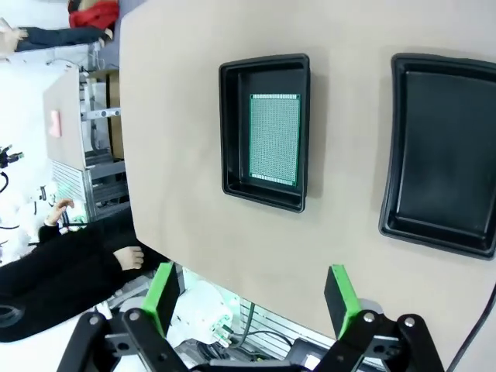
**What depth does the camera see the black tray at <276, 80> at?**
I'd say 34.1 cm.

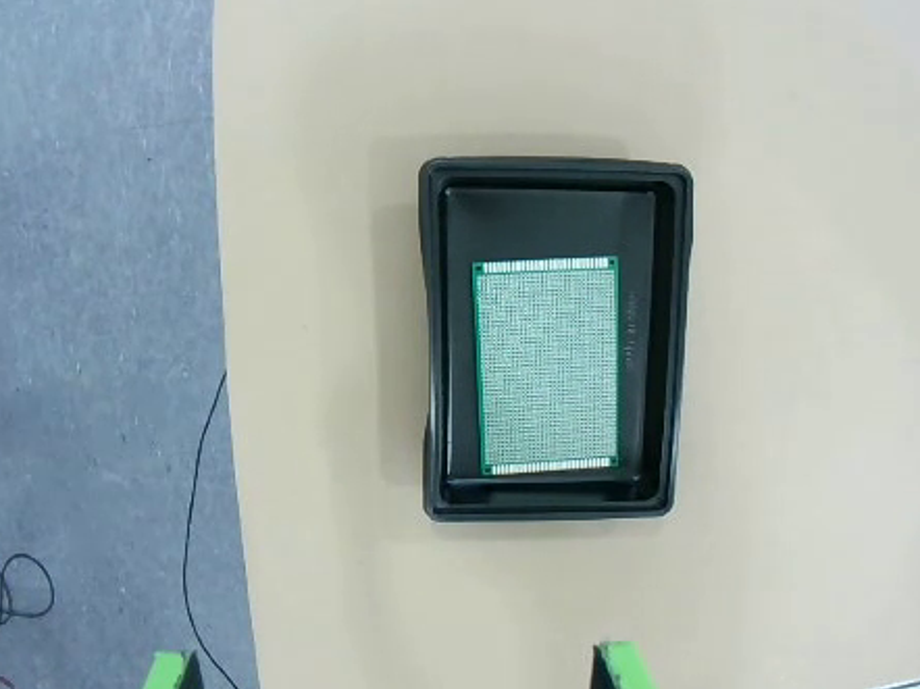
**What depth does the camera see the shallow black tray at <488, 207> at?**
I'd say 38.1 cm.

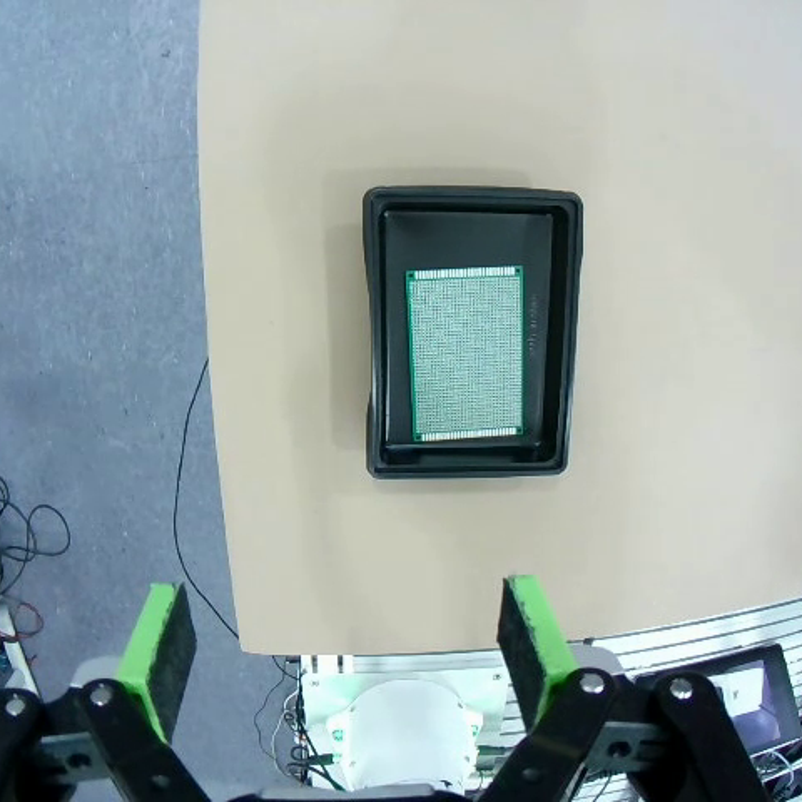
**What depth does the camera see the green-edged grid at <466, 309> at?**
I'd say 39.7 cm.

